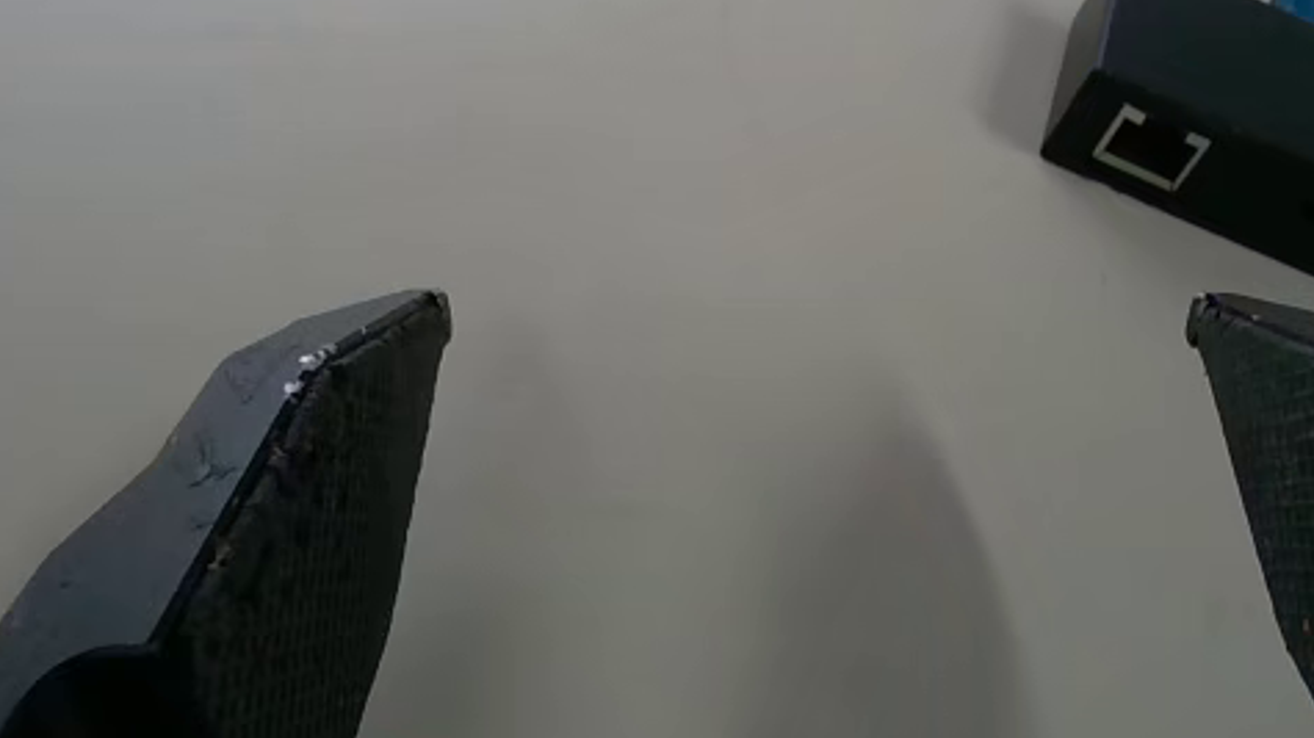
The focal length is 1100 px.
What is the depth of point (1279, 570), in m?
0.085
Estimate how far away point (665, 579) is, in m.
0.111
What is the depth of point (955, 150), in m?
0.174
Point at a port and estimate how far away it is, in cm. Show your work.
Location: (1143, 147)
Edge pixels: (1109, 130), (1192, 167)
Span in pixels = √((1192 − 1109)² + (167 − 130)²) = 91 px
Physical span ≈ 1.4 cm
Depth = focal length × physical span ÷ span in pixels = 1100 × 1.4 ÷ 91 = 16.9 cm
